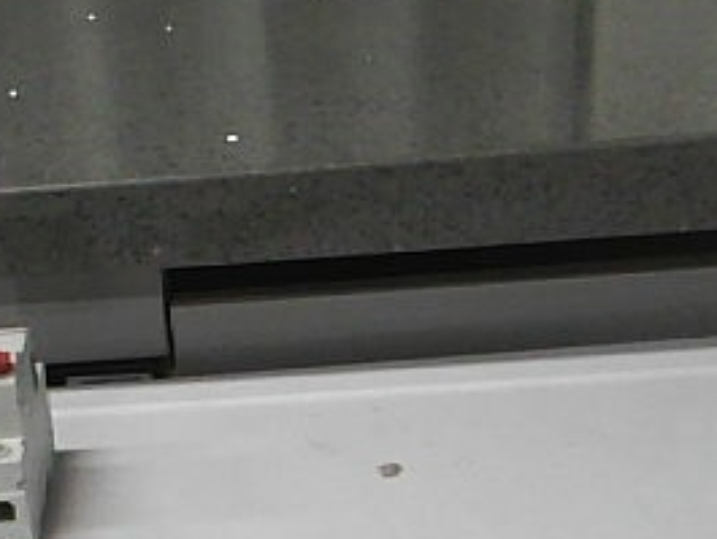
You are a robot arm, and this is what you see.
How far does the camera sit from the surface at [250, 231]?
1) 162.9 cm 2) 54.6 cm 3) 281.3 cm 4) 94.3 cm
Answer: 2
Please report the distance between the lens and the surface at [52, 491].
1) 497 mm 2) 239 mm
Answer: 1
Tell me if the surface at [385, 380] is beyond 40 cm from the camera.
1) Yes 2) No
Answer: 1
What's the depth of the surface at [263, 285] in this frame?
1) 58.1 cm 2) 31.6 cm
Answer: 1
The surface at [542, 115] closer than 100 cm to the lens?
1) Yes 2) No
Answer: 1
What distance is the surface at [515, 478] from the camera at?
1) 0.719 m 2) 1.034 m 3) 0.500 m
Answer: 3
